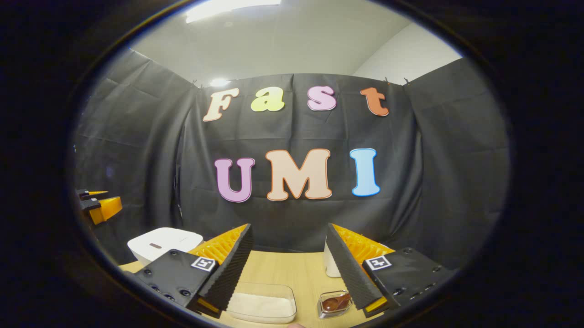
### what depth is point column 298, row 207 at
Depth: 0.836 m.

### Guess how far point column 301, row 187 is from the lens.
Maybe 0.844 m.

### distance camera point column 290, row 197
Point column 290, row 197 sits about 0.845 m away.

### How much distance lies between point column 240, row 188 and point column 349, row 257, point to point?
0.868 m or so.

